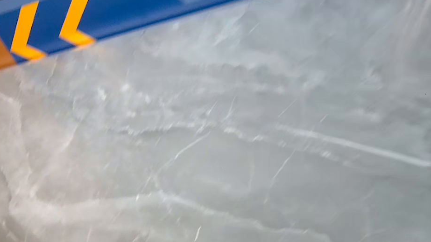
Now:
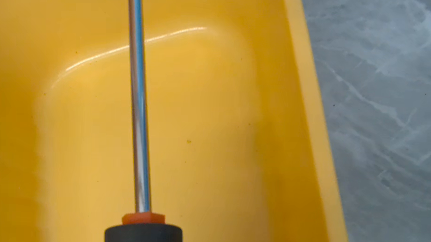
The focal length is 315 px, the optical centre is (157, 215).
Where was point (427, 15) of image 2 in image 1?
out of view
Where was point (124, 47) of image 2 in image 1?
out of view
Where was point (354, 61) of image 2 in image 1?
out of view
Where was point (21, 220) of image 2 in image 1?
out of view
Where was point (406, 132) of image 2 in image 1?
out of view
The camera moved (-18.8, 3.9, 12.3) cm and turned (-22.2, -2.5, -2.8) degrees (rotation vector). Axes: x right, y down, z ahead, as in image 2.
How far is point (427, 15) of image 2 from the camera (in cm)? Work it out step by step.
In image 1: out of view, so can't triangulate
Depth by eye ≈ 16.0 cm
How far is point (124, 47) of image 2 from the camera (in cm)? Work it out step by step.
In image 1: out of view, so can't triangulate
Depth by eye ≈ 19.9 cm
